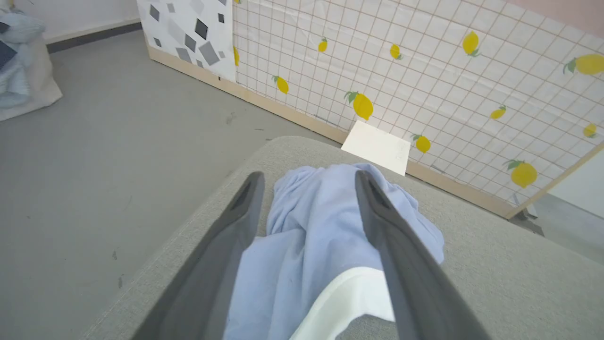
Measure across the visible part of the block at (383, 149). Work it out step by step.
Physical size ≈ 22.1 cm
Endpoints: (348, 134), (407, 159)
Size in pixels = √((407 - 348)² + (159 - 134)²) = 64 px
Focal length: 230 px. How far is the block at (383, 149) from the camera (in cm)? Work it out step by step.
Depth = focal length · physical size / size in pixels = 230 · 22.1 / 64 = 79.4 cm
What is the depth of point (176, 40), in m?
1.056
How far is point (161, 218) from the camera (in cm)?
64.0
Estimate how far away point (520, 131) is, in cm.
68.1
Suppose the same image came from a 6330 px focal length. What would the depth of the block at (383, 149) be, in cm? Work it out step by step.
Depth = focal length · physical size / size in pixels = 6330 · 22.1 / 64 = 2185.8 cm
